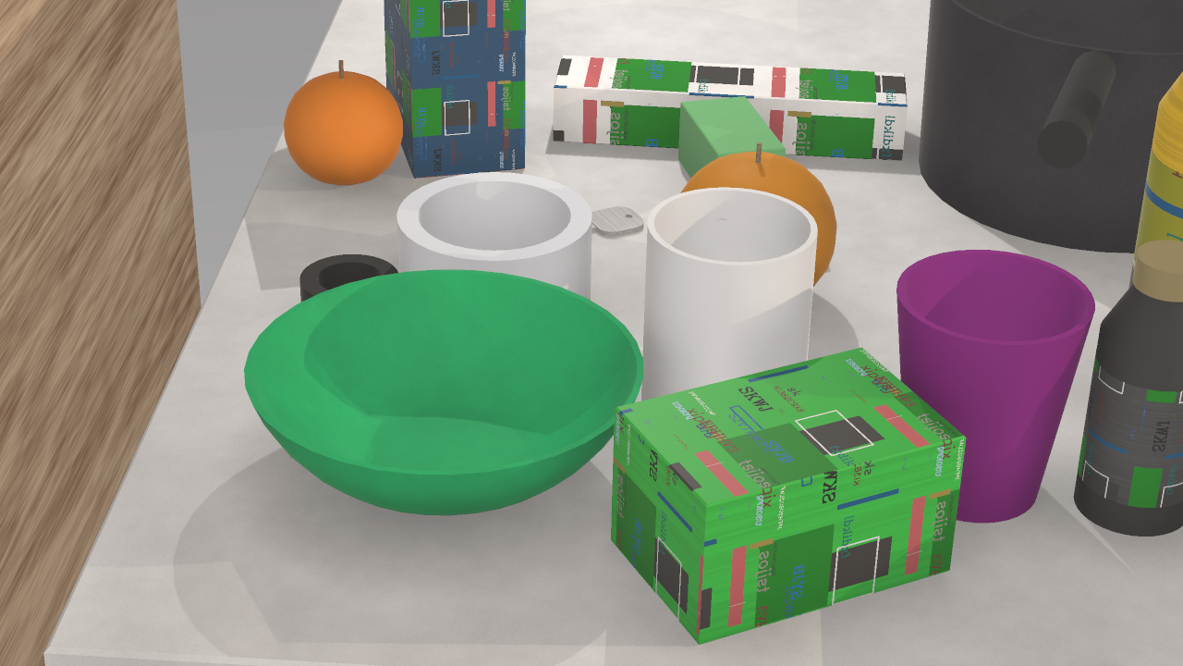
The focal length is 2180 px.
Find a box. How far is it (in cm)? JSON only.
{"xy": [784, 492], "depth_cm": 84.7}
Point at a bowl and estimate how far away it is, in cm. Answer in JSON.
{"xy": [444, 388], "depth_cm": 101.7}
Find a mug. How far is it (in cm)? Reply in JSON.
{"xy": [723, 299], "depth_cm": 94.6}
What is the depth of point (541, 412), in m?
0.999
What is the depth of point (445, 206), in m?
1.112
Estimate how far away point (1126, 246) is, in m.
1.162
